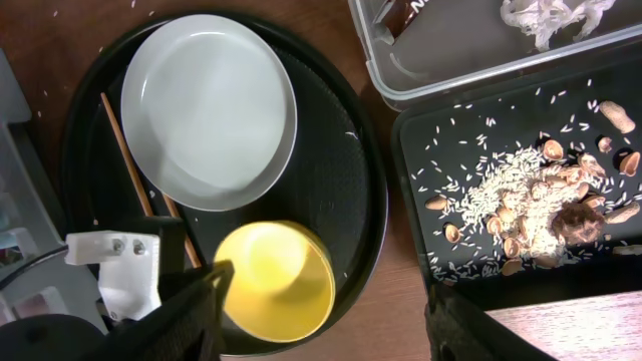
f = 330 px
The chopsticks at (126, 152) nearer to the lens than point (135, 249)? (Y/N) N
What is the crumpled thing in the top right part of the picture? It is a crumpled piece of thin, whitish material, like plastic or tissue.
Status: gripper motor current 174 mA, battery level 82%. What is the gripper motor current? 174 mA
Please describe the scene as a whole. Several containers sit on a brown wood-grain surface, seen from above. A round black tray holds pale dishes and thin sticks, while a dark rectangular tray is littered with white grains and bits of shell. A clear plastic bin is partly in view, and dark gripper parts reach in from the bottom edge.
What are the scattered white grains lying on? A black rectangular tray
